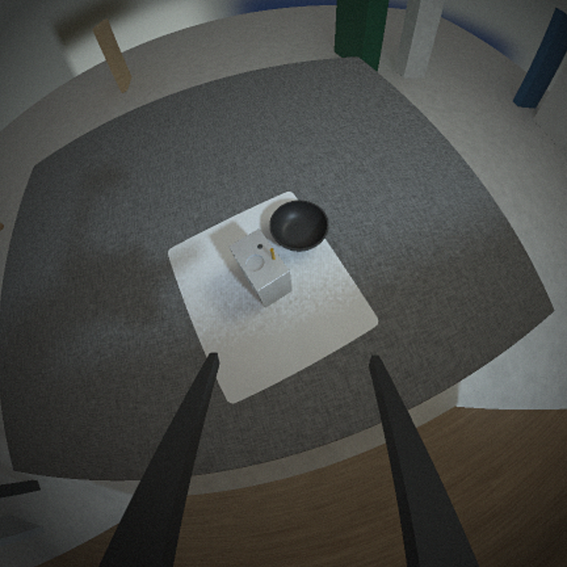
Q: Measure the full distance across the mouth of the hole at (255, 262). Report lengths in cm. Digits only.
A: 2.4
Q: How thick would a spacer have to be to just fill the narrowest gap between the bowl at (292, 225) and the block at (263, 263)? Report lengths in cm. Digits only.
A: 1.8
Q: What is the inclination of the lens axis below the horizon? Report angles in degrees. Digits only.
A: 69
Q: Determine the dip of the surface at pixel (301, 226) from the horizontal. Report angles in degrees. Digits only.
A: 2
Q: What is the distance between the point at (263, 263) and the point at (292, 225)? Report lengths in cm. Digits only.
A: 12.9
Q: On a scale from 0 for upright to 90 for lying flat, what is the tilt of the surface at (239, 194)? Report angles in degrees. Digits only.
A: 90
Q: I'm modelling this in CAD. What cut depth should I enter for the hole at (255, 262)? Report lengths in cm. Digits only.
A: 0.5
